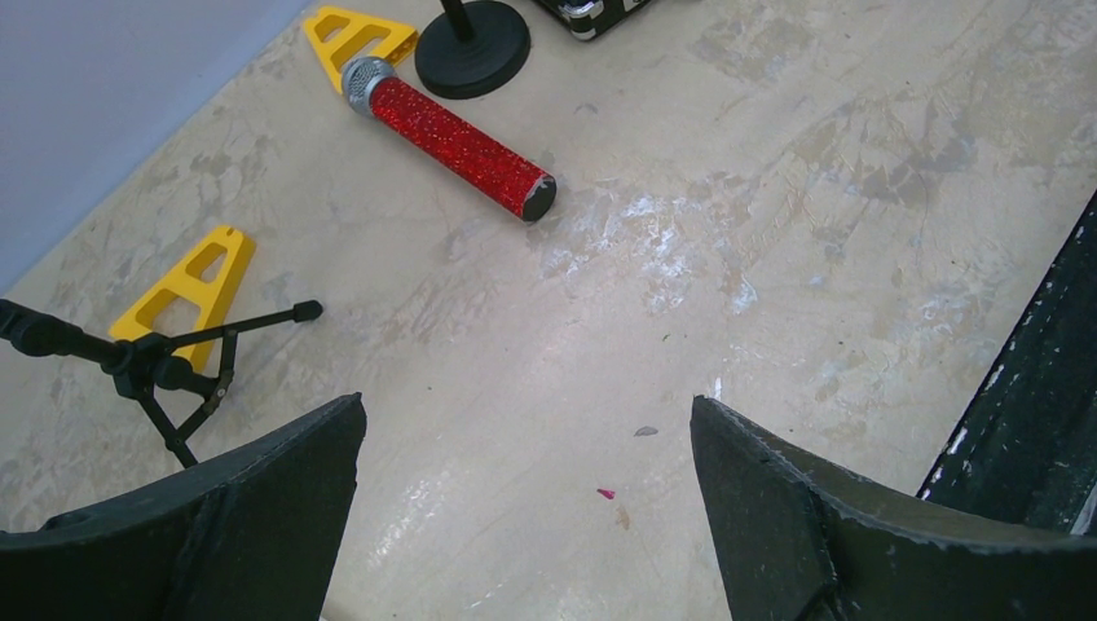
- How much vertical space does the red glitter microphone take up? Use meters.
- It stands 0.05 m high.
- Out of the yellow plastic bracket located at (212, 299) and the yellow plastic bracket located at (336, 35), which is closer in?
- Should be the yellow plastic bracket located at (212, 299).
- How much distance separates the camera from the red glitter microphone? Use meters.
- Close to 0.47 m.
